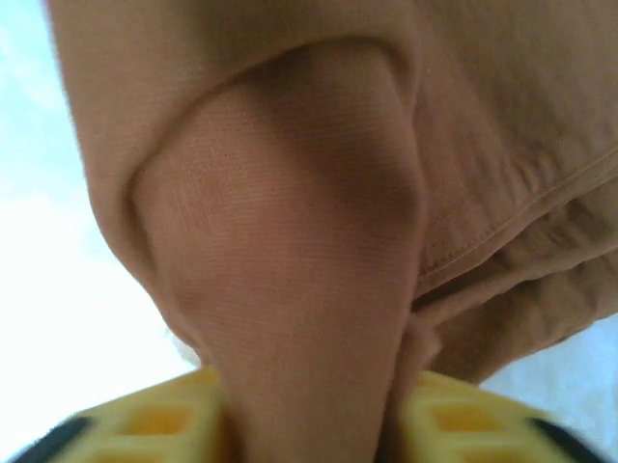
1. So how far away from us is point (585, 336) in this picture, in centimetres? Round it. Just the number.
16
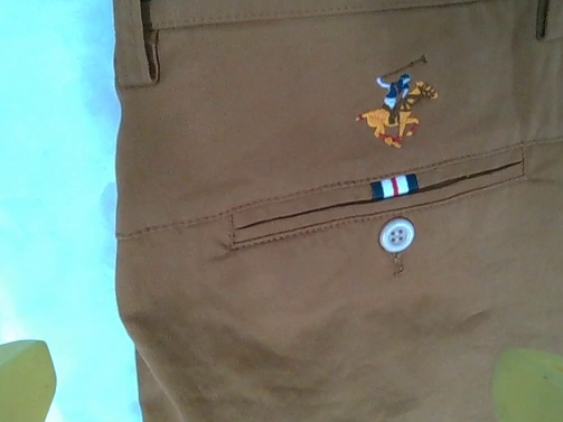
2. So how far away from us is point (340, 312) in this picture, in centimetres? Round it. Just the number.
18
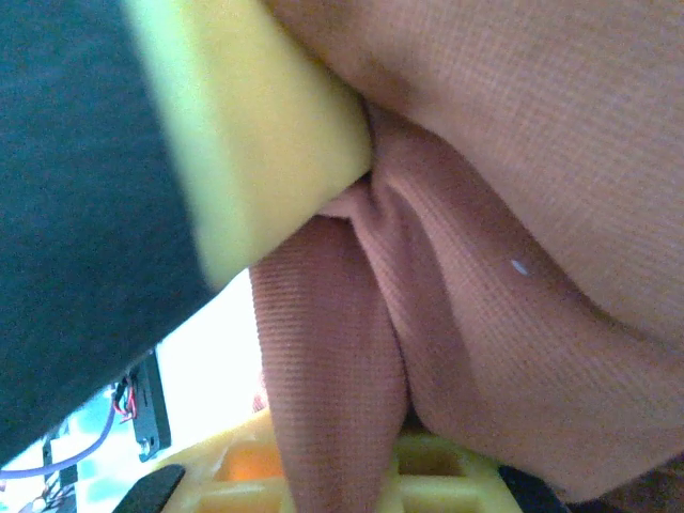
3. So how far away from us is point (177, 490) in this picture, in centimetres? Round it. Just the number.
6
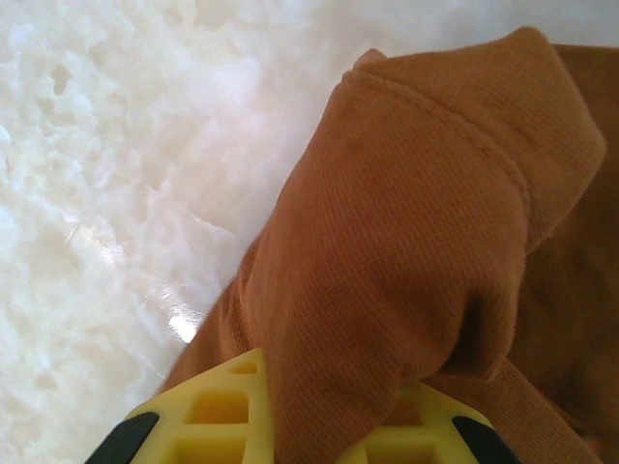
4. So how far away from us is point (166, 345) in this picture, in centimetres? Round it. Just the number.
19
